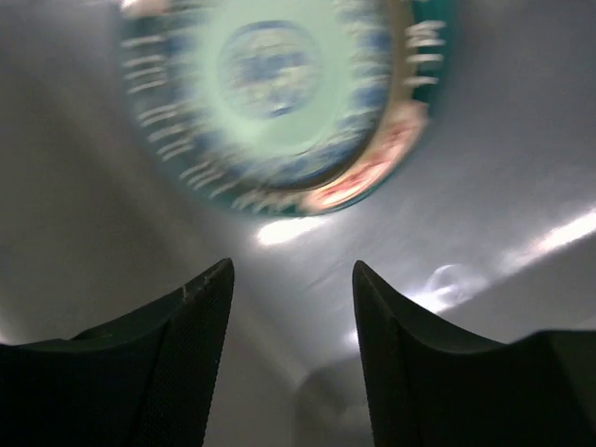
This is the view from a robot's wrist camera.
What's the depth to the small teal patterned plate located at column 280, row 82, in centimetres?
About 23.2 cm.
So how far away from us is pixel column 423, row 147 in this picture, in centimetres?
About 23.5 cm.
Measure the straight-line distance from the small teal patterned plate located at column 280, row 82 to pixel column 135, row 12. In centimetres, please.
About 12.5 cm.
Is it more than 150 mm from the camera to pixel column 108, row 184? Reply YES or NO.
YES.
